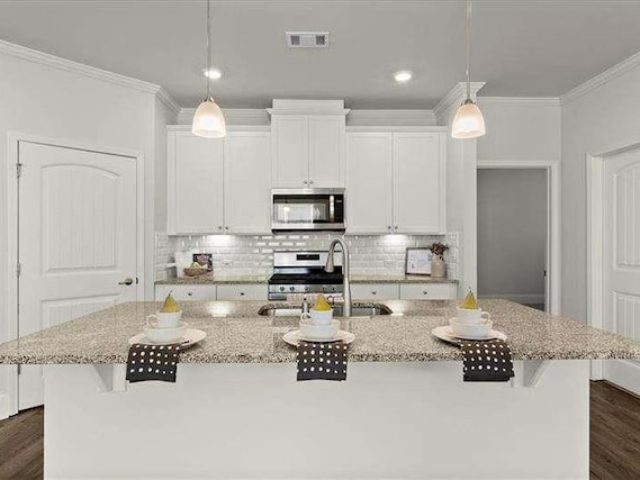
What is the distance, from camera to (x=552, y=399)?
1.71 metres

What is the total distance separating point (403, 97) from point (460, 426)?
325 centimetres

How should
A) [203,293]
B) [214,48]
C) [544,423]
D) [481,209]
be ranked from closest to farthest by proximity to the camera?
[544,423] → [214,48] → [203,293] → [481,209]

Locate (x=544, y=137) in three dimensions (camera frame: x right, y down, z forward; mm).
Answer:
(2200, -1001, 4282)

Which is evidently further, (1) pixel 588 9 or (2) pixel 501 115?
(2) pixel 501 115

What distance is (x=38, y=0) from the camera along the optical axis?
2553 millimetres

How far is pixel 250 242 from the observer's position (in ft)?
14.9

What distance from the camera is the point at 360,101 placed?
432 centimetres

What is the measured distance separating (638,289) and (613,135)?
127 cm

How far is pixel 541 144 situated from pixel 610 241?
112 centimetres

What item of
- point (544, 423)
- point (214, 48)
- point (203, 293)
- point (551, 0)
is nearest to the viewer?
point (544, 423)

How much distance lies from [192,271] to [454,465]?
10.4 ft

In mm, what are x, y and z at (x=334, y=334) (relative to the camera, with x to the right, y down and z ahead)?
(49, 314, 1457)

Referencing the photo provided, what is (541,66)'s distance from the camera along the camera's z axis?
3502 mm

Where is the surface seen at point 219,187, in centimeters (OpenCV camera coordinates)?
(-97, -51, 425)

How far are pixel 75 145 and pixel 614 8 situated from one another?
385 cm

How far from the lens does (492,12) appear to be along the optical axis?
8.79 feet

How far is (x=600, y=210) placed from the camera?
3.85 meters

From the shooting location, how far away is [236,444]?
66.9 inches

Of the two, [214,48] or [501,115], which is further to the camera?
[501,115]

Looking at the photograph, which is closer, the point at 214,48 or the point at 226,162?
the point at 214,48

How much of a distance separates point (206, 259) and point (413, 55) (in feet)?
8.90

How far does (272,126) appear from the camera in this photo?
4196mm
